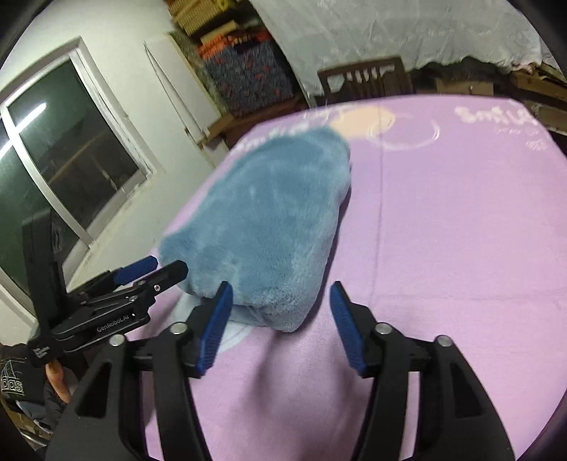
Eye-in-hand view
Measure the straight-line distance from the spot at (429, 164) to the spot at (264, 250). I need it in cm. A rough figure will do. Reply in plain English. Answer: Just about 28 centimetres.
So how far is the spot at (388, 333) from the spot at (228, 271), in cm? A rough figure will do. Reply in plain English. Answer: Approximately 13 centimetres.
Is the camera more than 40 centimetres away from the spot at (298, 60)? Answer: yes
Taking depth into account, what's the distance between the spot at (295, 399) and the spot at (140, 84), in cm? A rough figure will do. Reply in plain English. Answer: About 147 centimetres, straight-line.
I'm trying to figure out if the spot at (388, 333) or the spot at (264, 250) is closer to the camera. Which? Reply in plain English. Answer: The spot at (388, 333) is closer.
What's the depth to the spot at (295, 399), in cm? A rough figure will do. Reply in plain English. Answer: It's about 14 centimetres away.
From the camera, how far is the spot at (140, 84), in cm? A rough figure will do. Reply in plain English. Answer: Depth: 84 centimetres.
